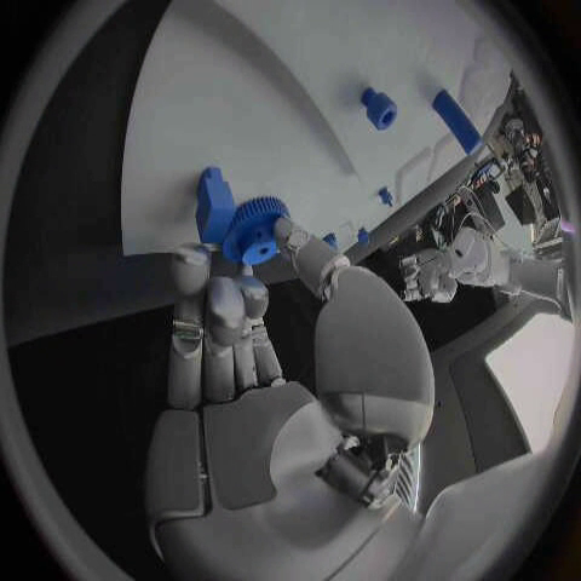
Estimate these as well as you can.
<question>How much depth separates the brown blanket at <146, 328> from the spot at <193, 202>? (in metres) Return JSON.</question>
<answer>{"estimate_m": null}</answer>
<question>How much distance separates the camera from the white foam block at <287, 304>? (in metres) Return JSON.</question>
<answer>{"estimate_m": null}</answer>
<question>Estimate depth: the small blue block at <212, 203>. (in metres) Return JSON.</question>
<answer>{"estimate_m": 0.06}</answer>
